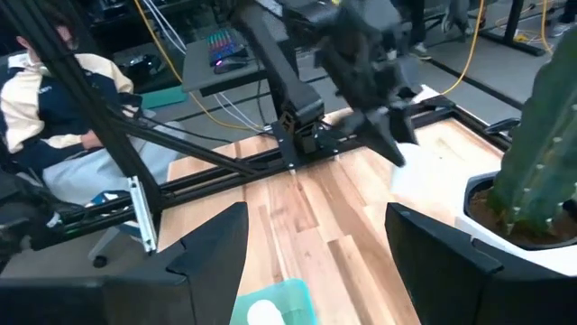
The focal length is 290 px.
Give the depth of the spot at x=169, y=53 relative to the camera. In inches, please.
119.9
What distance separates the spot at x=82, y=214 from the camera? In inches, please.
26.5
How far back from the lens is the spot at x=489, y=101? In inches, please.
84.4
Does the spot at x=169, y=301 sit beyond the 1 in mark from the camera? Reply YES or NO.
YES.
